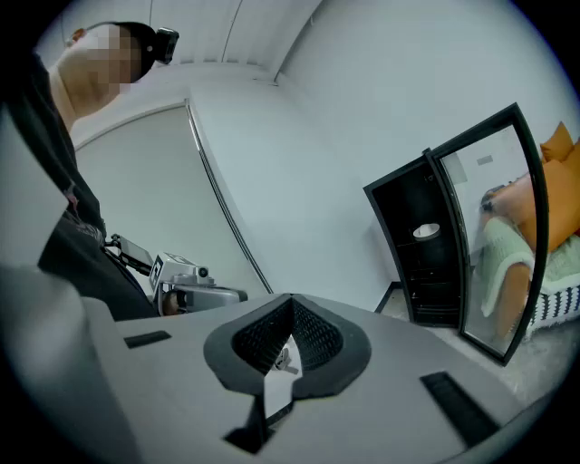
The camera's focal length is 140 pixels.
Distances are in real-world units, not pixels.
Q: Find the distance between the spot at pixel (208, 189) and the spot at pixel (233, 218). A rough figure will do. Reply in plain English.
A: Roughly 12 inches.
Q: Find the distance between the spot at pixel (187, 226) and the spot at pixel (326, 171). A rough figure will do. Reply in plain English.
A: Roughly 45 inches.
Q: Find the distance between the spot at pixel (370, 289) and the spot at pixel (183, 158). A rough figure will do. Reply in plain English.
A: Roughly 72 inches.
Q: Quick sanity check: the spot at pixel (370, 289) more than 20 inches out from the camera?
A: yep
